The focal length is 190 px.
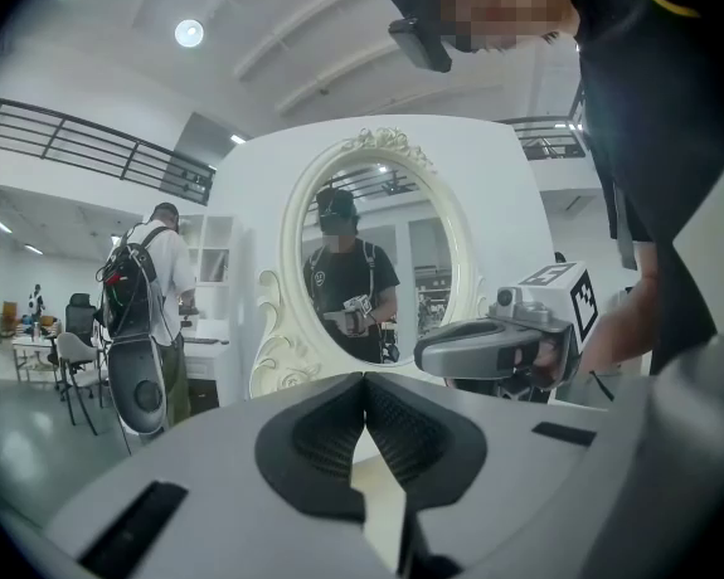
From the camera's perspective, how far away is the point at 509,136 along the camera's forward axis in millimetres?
715

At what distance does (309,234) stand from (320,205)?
0.269ft

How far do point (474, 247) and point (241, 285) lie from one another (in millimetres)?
1820

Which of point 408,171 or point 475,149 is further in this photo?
point 475,149

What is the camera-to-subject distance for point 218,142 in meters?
2.724

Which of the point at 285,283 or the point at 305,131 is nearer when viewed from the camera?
the point at 285,283

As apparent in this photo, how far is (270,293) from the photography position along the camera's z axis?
346 mm

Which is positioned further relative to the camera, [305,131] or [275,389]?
[305,131]

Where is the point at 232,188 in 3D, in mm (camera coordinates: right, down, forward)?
(-1822, -1421, 2148)

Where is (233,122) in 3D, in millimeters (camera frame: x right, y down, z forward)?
(-2754, -3590, 2751)

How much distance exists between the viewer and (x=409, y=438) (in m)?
0.069

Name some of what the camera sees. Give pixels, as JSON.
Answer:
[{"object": "backpack", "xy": [155, 302]}, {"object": "oval mirror", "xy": [374, 203]}]

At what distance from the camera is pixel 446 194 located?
53.9 centimetres

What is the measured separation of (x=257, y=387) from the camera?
12.68 inches

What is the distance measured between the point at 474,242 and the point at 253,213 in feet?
6.643

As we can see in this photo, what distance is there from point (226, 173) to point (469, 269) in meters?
3.700

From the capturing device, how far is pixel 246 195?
1.902 metres

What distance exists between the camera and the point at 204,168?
2591 mm
